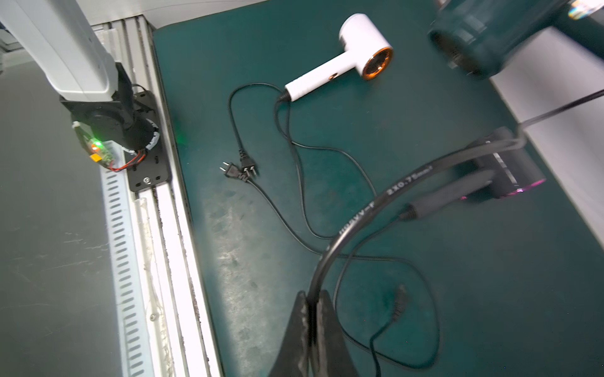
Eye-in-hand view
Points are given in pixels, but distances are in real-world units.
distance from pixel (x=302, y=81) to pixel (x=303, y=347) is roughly 458 millimetres
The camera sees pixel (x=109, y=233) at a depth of 376 millimetres.
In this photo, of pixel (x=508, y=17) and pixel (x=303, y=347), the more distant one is pixel (x=508, y=17).
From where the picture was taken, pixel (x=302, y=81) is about 448 millimetres away.
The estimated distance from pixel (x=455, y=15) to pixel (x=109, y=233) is 554 millimetres.
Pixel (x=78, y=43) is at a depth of 225 millimetres.
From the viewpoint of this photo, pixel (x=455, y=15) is 167 millimetres away.
